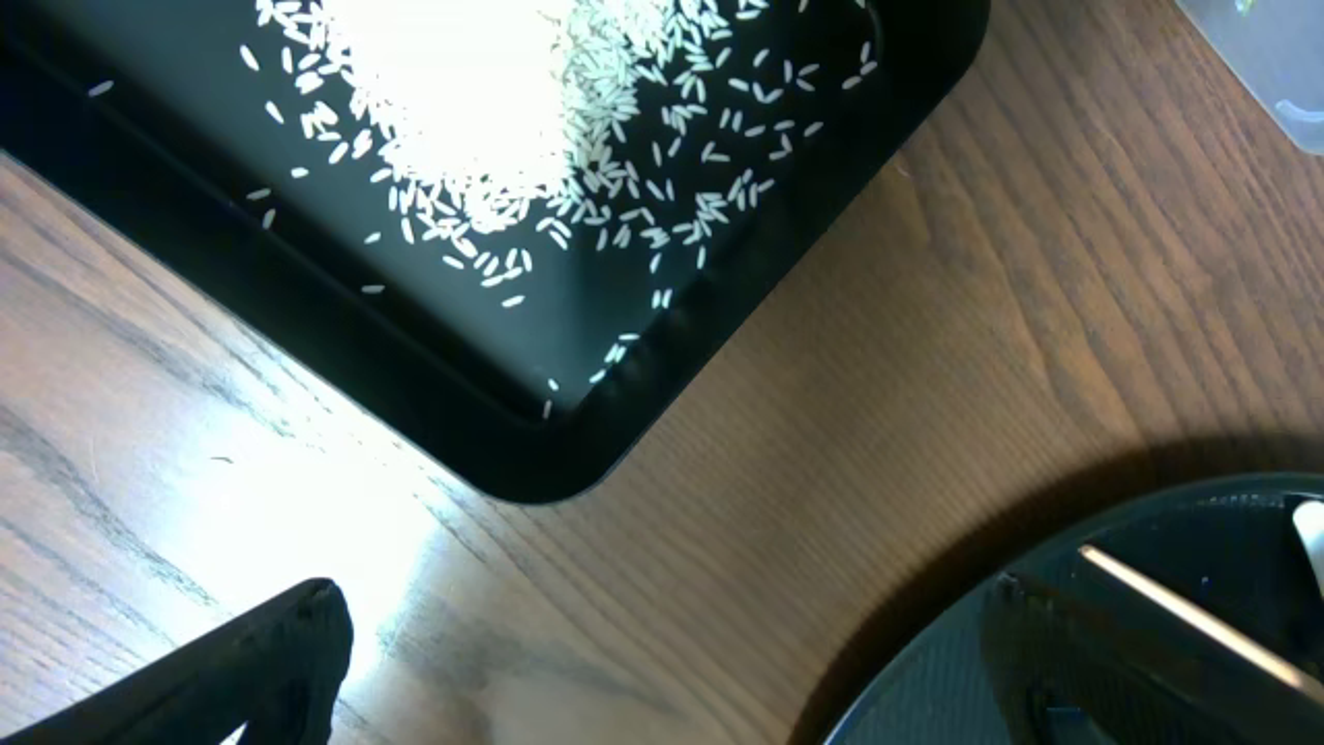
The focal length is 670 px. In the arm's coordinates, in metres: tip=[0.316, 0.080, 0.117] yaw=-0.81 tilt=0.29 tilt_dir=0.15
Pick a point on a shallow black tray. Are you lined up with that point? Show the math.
Shallow black tray: at (443, 363)
Spot straight below the gripper: (603, 408)
Gap right in the picture ~ -0.047 m
Gap up in the picture ~ 0.012 m
Picture right, in the arm's axes = (cos(yaw), sin(yaw)) = (cos(-0.81), sin(-0.81)) = (0.689, -0.724)
Picture up, in the arm's axes = (-sin(yaw), cos(yaw)) = (0.724, 0.689)
Move = gap right * picture right + gap up * picture up = -0.047 * (0.689, -0.724) + 0.012 * (0.724, 0.689) = (-0.024, 0.042) m
New position = tip + move = (0.316, 0.080) + (-0.024, 0.042) = (0.292, 0.122) m
Distance to move = sqrt((-0.024)**2 + 0.042**2) = 0.048 m
Lined up (within 0.02 m)? 0.048 >= 0.02, so no
